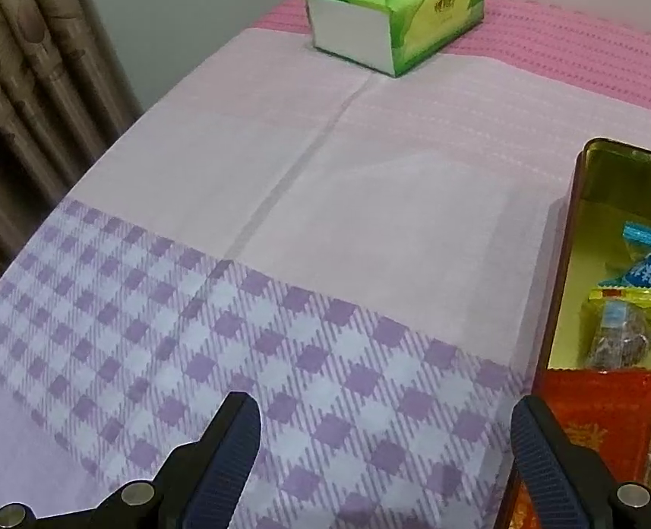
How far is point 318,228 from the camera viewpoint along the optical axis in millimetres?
263

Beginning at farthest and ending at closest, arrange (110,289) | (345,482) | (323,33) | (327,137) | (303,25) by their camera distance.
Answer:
(303,25) → (323,33) → (327,137) → (110,289) → (345,482)

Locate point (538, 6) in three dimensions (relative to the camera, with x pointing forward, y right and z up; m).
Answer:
(0.394, 0.213, 0.272)

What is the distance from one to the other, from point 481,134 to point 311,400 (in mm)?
203

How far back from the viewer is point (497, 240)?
239 millimetres

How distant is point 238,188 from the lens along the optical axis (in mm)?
295

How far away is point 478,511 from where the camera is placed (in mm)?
164

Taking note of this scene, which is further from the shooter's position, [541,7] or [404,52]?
[541,7]

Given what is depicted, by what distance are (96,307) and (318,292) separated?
140mm

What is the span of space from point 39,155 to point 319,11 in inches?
27.94

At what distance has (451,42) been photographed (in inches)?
14.50

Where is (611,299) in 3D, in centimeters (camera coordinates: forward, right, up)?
(19.1, 13.5, -1.6)

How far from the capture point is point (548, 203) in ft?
0.81

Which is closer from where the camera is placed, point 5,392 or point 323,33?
point 5,392

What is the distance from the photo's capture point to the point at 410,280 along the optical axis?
0.23m

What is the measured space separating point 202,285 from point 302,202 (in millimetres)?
77

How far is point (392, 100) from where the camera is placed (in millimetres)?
326

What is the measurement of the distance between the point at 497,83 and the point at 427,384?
24.5 centimetres

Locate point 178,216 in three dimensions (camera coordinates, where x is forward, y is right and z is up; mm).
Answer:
(290, -95, 31)

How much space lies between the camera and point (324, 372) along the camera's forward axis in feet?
0.69

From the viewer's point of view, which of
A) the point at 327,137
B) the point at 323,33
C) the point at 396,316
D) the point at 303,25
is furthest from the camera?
the point at 303,25

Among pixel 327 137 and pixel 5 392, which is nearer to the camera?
pixel 5 392

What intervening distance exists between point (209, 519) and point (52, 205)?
0.97 meters
